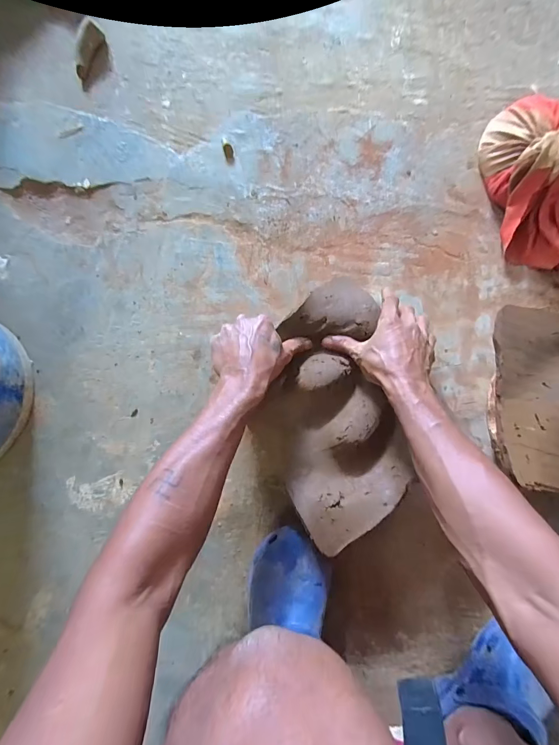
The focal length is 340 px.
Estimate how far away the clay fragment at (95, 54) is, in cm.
60.2
